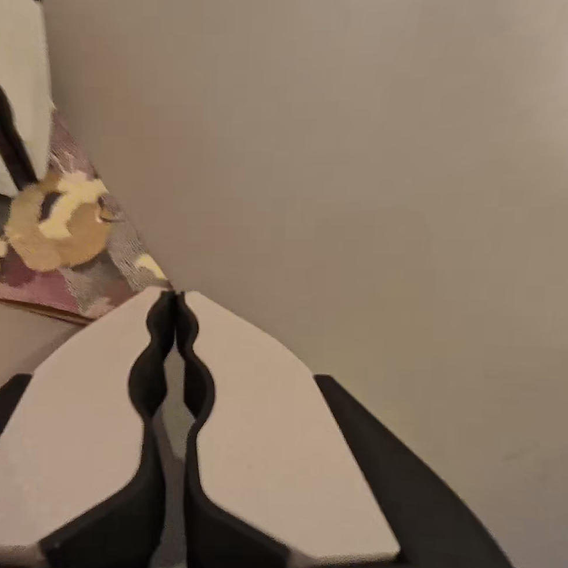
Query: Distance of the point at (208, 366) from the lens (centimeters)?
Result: 9.4 cm
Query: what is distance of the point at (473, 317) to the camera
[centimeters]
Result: 21.4 cm
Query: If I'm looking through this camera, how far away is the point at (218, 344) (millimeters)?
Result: 101 mm
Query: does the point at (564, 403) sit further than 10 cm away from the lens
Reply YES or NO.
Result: YES
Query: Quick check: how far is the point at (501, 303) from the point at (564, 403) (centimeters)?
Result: 4.6 cm
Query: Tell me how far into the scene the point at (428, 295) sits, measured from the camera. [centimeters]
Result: 21.1 cm
